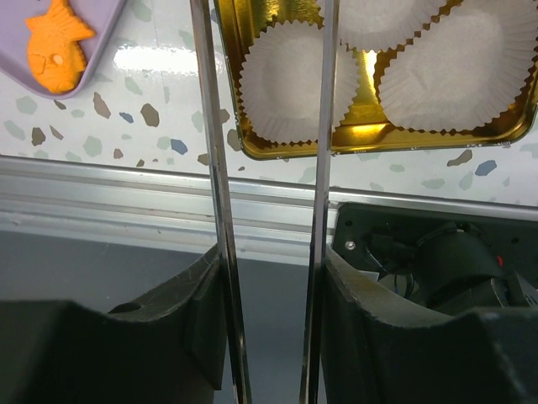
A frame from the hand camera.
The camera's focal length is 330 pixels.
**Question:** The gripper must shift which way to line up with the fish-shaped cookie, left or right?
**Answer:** left

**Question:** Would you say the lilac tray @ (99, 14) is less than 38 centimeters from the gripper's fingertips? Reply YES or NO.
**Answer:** YES

